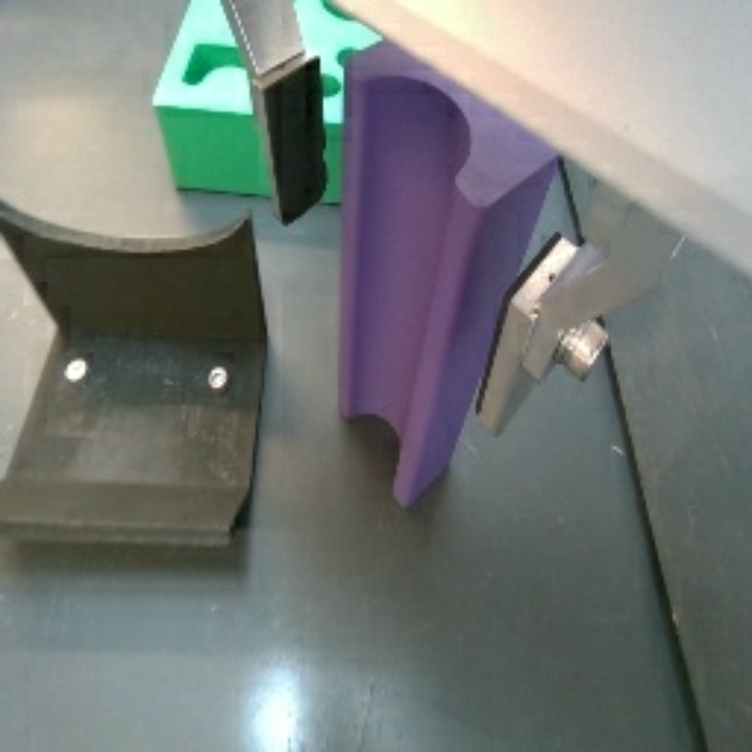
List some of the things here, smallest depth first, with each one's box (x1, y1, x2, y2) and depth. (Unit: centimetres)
- purple plastic block: [338, 44, 555, 505]; 15.1 cm
- black curved bracket: [0, 203, 267, 543]; 25.0 cm
- green foam block: [153, 0, 379, 203]; 28.3 cm

